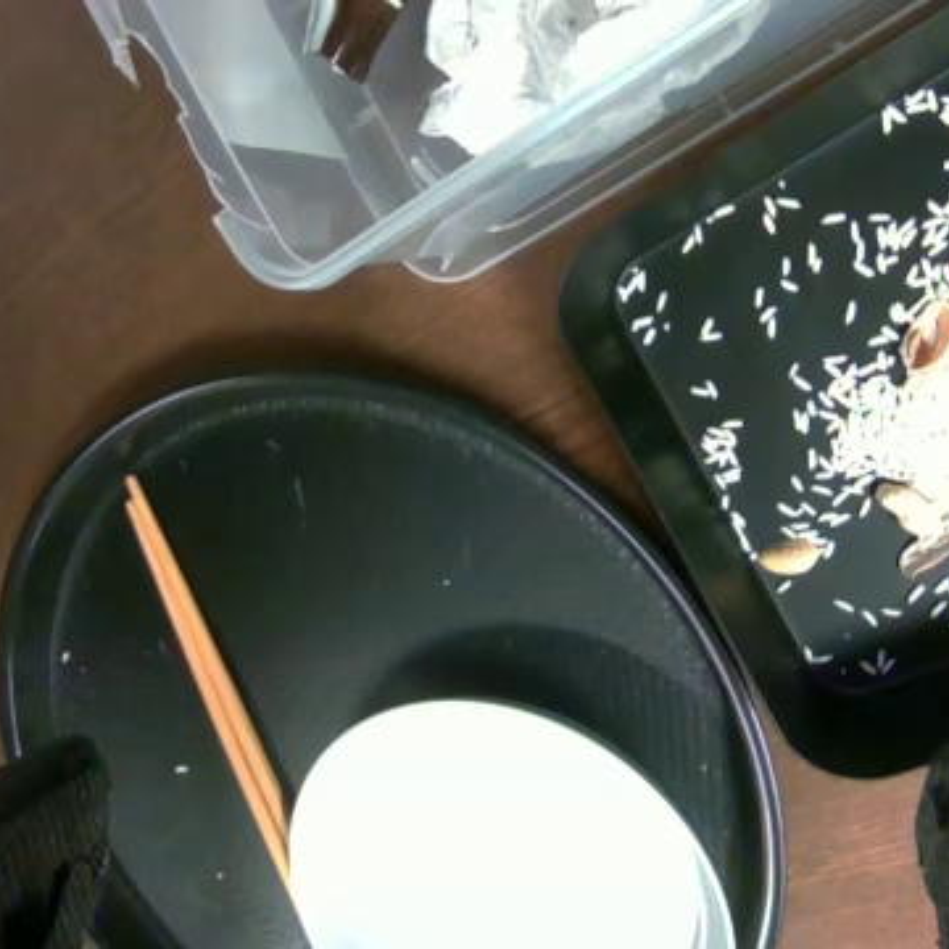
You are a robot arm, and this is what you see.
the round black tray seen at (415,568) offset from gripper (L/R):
1.5 in left
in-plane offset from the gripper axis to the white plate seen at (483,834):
0.5 in left, 8.2 in down
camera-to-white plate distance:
13.7 in
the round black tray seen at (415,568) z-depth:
13.3 in
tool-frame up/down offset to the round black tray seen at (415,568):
4.1 in down
